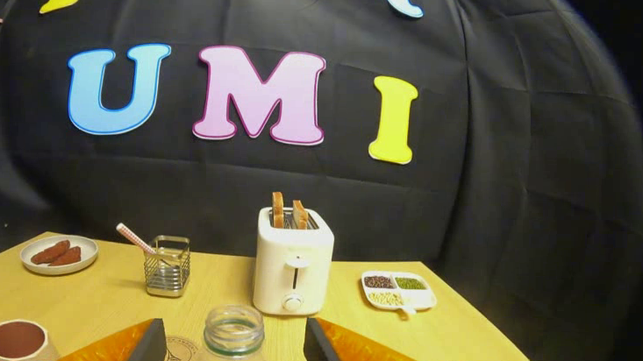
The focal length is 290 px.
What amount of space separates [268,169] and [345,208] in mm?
247

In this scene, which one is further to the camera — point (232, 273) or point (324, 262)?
point (232, 273)

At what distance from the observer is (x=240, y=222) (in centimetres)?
72.1

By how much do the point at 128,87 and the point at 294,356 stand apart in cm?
79.5

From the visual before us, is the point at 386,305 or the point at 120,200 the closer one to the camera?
the point at 386,305

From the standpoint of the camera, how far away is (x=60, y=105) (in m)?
0.544

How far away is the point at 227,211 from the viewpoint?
70.9 cm

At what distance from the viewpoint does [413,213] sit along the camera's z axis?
0.878 meters

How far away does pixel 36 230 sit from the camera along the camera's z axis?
0.558 m

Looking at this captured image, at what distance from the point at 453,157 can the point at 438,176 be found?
0.342 feet

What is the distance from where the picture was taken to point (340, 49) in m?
0.764

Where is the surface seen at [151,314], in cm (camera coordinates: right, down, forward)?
(-25.6, 24.4, 34.5)

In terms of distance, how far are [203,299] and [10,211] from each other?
2.635 ft

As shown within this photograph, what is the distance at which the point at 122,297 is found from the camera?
0.369 m

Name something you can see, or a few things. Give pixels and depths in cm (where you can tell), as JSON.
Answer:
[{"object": "white cup", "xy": [17, 343], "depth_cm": 11.5}, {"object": "round coaster", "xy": [176, 356], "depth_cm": 26.5}, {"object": "white toaster", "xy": [294, 262], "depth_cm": 39.5}, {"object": "wooden table", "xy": [94, 294], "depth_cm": 34.7}, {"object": "metal mesh holder", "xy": [167, 266]}, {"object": "divided snack dish", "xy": [397, 290], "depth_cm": 53.7}]

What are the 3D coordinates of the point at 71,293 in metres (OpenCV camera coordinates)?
(-0.429, 0.228, 0.324)

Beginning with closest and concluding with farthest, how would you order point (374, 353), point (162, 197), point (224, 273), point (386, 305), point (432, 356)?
point (374, 353) < point (432, 356) < point (386, 305) < point (224, 273) < point (162, 197)

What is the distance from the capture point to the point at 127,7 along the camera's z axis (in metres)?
0.568
